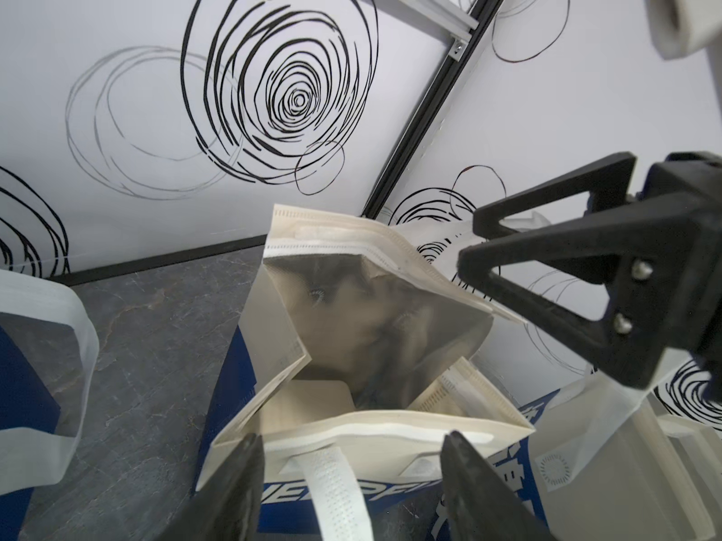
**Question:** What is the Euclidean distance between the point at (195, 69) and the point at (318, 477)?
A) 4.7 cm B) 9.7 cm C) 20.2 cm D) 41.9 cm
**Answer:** D) 41.9 cm

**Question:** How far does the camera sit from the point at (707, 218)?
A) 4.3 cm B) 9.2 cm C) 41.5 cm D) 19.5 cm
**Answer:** B) 9.2 cm

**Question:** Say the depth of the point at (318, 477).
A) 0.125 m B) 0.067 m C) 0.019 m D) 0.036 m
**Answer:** A) 0.125 m

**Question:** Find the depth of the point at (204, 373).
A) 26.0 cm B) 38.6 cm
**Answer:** B) 38.6 cm

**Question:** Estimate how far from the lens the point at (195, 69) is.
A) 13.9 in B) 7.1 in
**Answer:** A) 13.9 in

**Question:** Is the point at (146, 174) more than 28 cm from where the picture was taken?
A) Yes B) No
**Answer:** A) Yes

